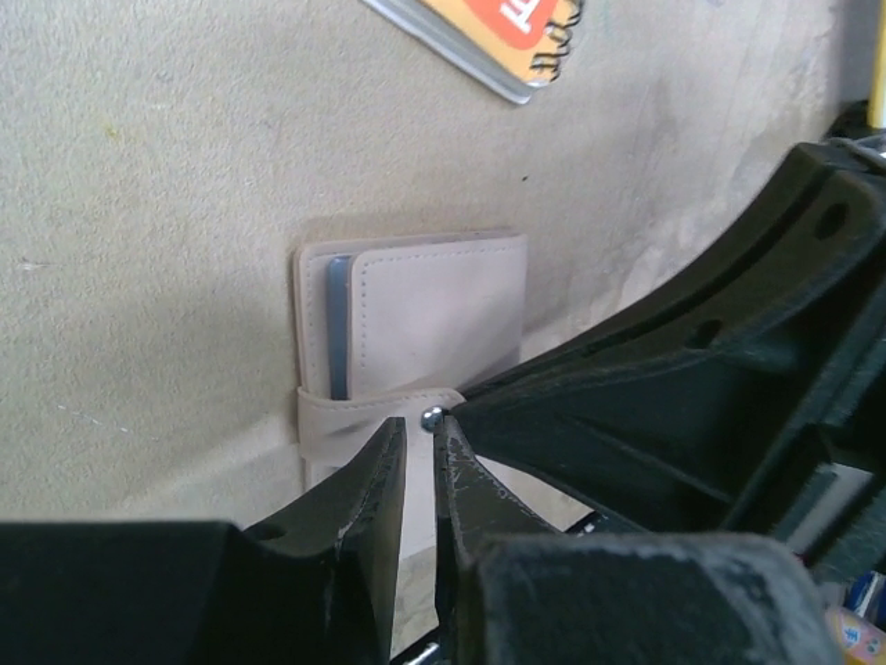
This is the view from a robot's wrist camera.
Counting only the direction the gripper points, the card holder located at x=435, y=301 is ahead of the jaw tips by 34 mm.
